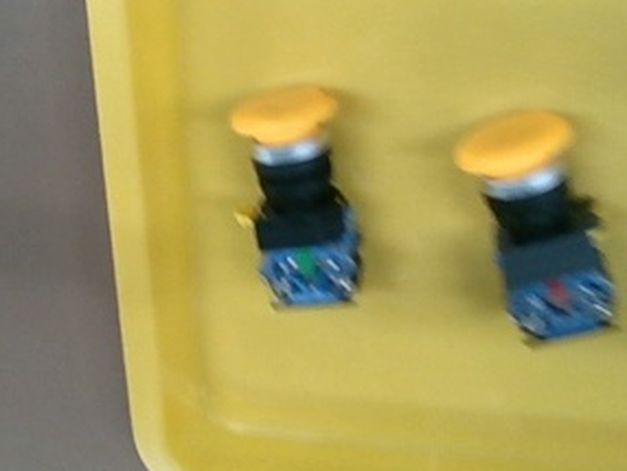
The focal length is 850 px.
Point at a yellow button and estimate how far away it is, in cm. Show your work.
Position in the image: (518, 145)
Edge pixels: (460, 168), (570, 124)
Size in pixels = sqrt((570 - 460)**2 + (168 - 124)**2) = 118 px
Real size ~ 3.9 cm
Distance from the camera = focal length * real size / size in pixels = 850 * 3.9 / 118 = 28.1 cm
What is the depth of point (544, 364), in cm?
34.2
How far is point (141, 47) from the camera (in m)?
0.30
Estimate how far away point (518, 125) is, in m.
0.30
